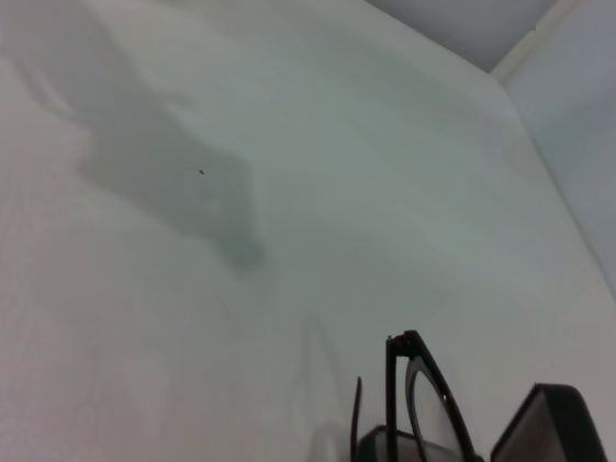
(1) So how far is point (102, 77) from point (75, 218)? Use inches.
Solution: 4.0 in
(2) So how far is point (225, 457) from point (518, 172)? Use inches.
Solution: 17.6 in
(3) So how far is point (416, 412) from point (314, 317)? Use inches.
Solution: 2.8 in
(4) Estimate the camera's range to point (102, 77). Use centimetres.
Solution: 35.5 cm
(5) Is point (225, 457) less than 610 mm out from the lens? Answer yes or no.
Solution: yes
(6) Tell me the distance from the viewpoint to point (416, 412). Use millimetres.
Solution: 333 mm
